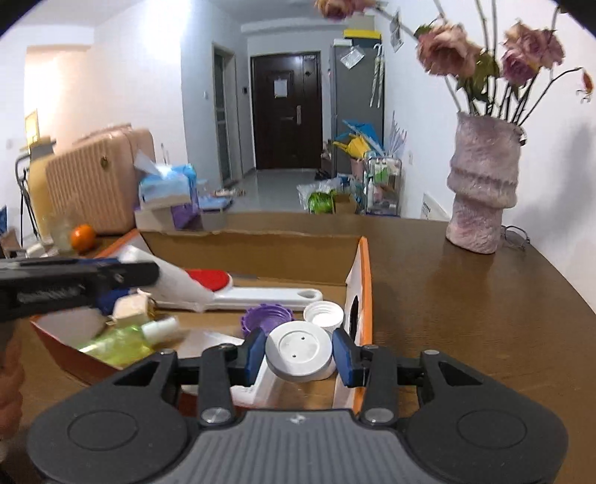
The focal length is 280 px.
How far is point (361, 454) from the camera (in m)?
0.044
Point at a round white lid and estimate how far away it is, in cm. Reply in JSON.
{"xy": [299, 351], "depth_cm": 13.5}
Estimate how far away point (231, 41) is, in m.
2.899
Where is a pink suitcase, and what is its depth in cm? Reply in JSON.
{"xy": [99, 182], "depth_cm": 45.4}
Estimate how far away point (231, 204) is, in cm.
308.9
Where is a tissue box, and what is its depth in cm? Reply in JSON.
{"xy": [166, 186], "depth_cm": 44.6}
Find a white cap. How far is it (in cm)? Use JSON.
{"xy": [323, 315], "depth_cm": 27.5}
